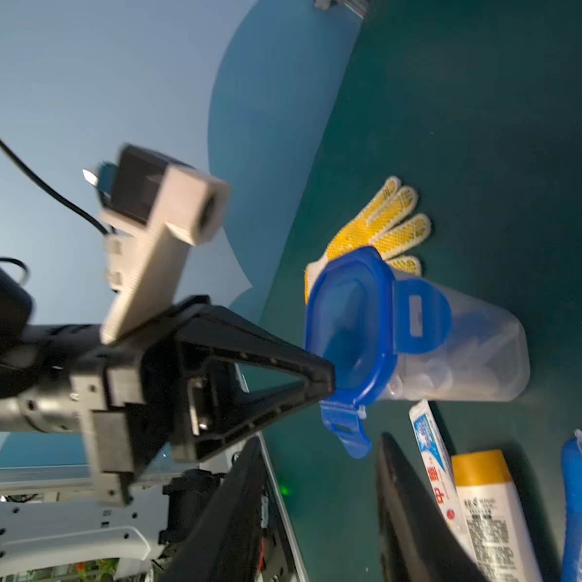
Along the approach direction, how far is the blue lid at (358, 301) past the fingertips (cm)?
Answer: ~9.4 cm
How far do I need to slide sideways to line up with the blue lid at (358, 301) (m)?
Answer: right 0.025 m
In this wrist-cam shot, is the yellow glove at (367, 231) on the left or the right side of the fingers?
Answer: right
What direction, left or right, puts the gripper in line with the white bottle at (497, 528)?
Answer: right
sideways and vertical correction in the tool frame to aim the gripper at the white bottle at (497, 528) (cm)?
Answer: right 11.6 cm, down 13.9 cm
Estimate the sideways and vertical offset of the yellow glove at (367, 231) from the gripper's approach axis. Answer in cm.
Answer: right 6.9 cm, down 5.5 cm
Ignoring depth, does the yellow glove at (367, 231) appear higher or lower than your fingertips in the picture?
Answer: higher
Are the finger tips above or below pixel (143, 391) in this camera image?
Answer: below
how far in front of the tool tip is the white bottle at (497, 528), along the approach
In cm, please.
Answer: ~5.6 cm
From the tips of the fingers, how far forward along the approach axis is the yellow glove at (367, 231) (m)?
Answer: ~0.335 m
